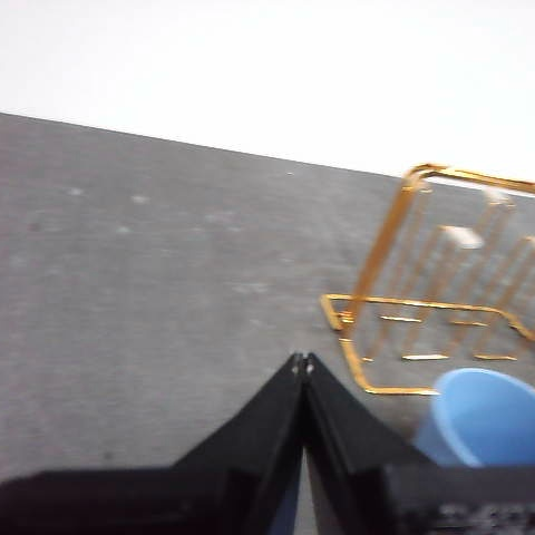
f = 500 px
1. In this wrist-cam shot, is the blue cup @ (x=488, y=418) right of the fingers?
Yes.
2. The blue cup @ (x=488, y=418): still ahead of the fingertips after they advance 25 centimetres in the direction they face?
No.
